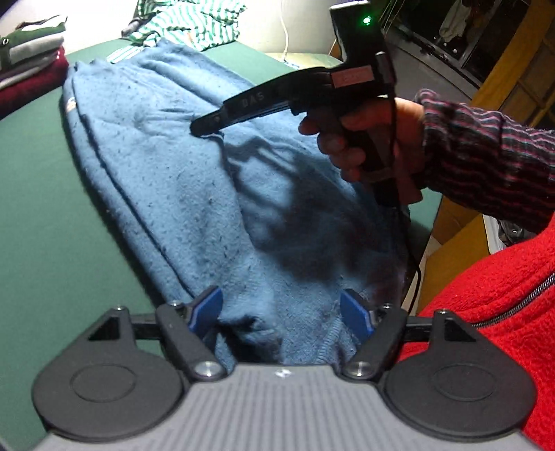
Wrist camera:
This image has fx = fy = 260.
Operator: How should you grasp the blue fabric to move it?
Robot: Pinch a raised fold and lift gently.
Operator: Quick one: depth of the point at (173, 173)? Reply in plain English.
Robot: 194 millimetres from the camera.
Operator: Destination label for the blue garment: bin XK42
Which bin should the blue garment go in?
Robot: Bin XK42.
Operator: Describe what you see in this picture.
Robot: A blue garment lies on a green surface in front of your black gripper, while a person in red clothing on the right holds a black handheld device over it and other cloths sit at the back.
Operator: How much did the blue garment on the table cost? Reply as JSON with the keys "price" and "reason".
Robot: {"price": null, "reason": "The photo can't show what the garment cost."}
